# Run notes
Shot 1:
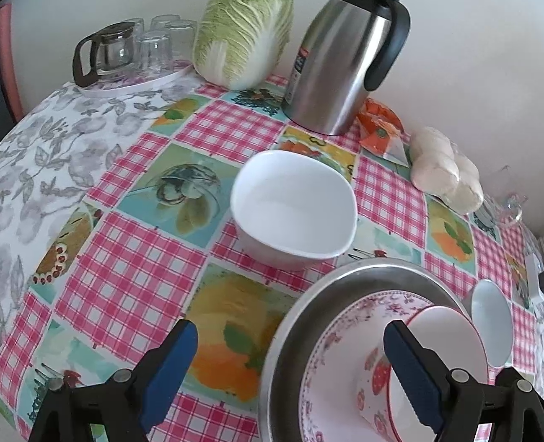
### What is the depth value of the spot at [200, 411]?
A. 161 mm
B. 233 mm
A

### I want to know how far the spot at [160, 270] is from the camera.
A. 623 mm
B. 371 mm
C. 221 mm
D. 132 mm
C

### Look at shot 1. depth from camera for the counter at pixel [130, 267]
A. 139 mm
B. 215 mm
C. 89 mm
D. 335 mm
B

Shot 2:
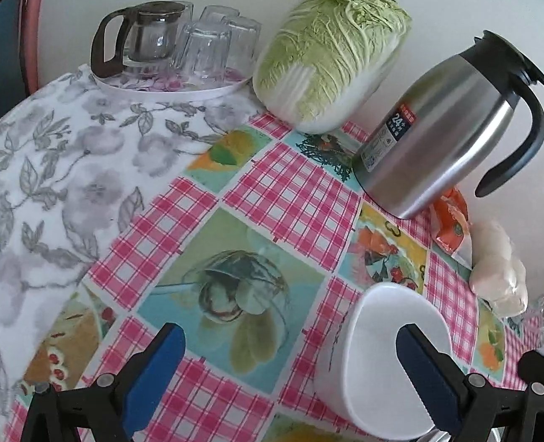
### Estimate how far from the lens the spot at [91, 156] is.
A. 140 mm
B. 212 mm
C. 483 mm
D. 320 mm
B

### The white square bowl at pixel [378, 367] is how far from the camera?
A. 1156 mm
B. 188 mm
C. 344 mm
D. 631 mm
B

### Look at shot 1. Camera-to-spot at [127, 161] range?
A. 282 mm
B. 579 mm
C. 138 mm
A

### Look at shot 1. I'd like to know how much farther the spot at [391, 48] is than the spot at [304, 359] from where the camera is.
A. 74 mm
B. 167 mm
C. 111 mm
A

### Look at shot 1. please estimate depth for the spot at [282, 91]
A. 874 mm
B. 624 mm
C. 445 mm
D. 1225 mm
C

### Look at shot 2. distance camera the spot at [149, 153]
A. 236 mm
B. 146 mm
A

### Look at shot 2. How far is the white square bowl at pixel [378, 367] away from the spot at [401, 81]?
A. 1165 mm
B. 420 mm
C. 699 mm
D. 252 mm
B

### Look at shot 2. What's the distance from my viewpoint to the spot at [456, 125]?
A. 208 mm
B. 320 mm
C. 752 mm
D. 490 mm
A

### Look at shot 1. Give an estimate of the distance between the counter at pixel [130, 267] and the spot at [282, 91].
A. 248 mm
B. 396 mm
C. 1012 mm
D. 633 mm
B

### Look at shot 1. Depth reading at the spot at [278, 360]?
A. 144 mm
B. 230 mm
A

